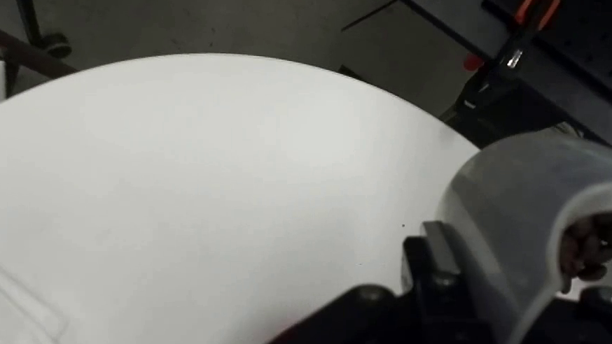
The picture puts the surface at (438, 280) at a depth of 12.5 cm.
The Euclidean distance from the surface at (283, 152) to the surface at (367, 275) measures 16.2 cm.
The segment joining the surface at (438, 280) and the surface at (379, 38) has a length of 131.4 cm.
